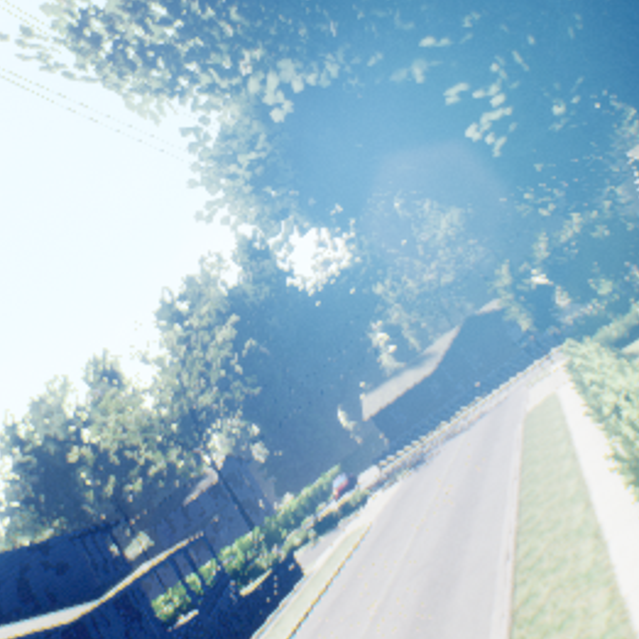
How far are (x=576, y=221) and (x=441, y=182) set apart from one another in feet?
127

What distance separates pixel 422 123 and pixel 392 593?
12888 millimetres

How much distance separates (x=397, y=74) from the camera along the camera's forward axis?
16004 millimetres

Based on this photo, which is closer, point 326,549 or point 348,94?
point 348,94

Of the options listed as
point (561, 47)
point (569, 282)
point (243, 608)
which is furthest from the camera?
point (569, 282)

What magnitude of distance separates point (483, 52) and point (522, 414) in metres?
27.2

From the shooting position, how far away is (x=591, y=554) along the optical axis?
14.5 meters

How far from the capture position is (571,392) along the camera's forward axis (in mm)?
35290

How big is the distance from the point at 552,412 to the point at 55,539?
27.1m

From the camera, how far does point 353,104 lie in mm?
17508

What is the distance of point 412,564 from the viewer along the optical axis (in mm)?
24835

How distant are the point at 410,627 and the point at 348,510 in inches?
1495

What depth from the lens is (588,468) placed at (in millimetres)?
20393

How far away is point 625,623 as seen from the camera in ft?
36.7

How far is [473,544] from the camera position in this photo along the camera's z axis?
71.6ft

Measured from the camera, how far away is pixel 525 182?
21.8m

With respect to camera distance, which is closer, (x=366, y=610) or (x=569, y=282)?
(x=366, y=610)

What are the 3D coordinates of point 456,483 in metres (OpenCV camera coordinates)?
(5.37, 6.25, 34.25)

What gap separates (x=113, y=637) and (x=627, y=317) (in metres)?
29.7

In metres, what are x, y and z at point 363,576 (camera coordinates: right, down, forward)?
(1.30, 8.27, 28.62)

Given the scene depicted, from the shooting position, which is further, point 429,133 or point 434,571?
point 434,571

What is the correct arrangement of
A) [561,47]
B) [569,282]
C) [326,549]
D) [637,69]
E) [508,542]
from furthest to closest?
[569,282] > [326,549] > [508,542] > [561,47] > [637,69]

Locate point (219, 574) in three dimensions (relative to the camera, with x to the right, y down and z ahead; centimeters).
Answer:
(-675, 1574, 5384)
